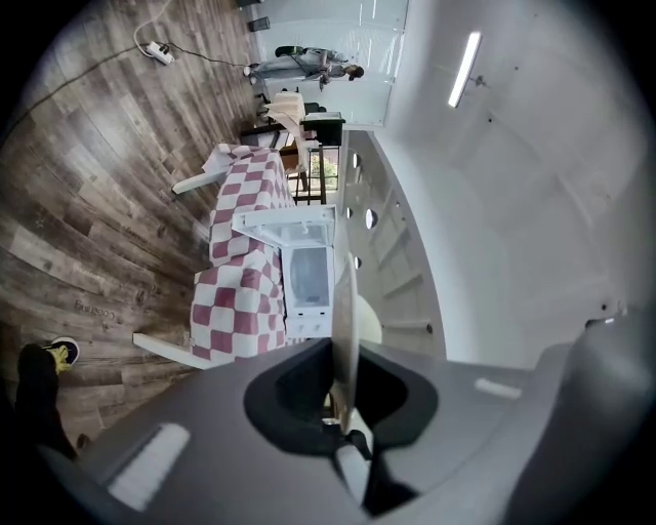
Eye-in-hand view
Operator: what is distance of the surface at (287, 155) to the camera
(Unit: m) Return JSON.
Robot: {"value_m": 1.886}
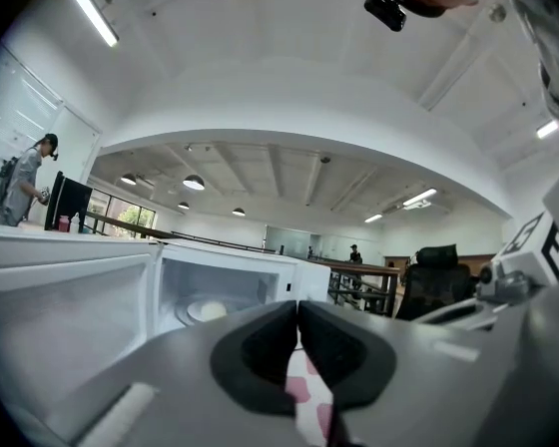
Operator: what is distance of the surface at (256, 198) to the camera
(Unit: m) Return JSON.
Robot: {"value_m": 5.251}
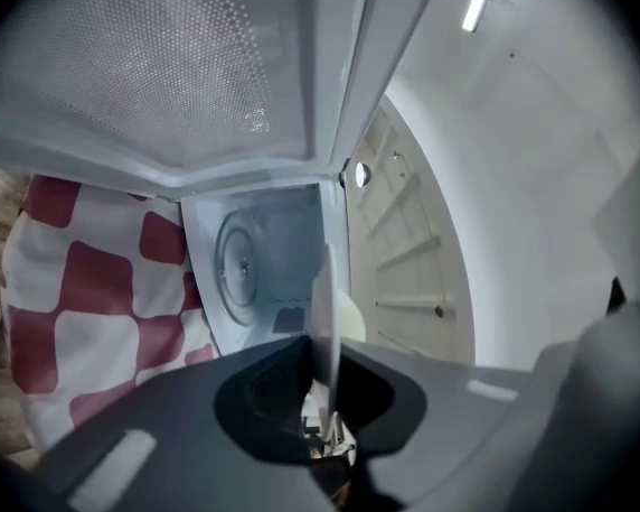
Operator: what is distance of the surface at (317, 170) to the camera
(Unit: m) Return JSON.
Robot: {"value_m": 0.183}
